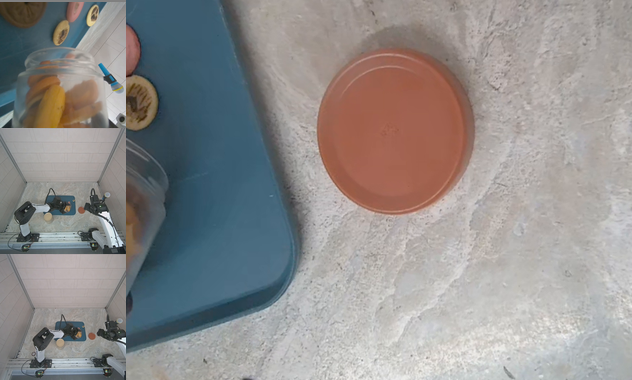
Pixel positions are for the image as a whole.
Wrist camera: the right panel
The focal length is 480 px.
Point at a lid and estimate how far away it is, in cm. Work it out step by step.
Location: (394, 131)
Edges: (316, 132), (473, 132)
Apparent size = 473 - 316 = 157 px
Real size: about 8.5 cm
Distance from the camera = focal length * real size / apparent size = 480 * 8.5 / 157 = 26.0 cm
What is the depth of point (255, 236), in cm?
29.0
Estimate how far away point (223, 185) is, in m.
0.291
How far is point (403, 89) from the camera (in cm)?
25.4
